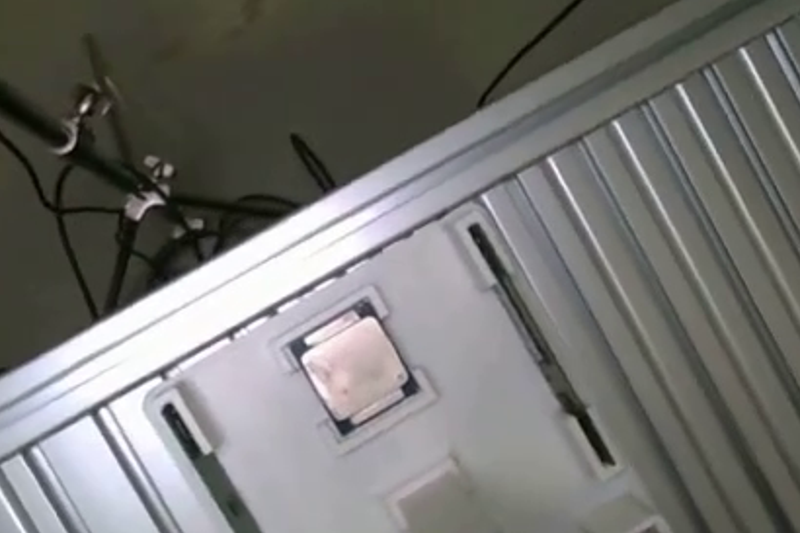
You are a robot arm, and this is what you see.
- the square processor chip width across: 1.7 inches.
- depth at the square processor chip: 14.6 inches.
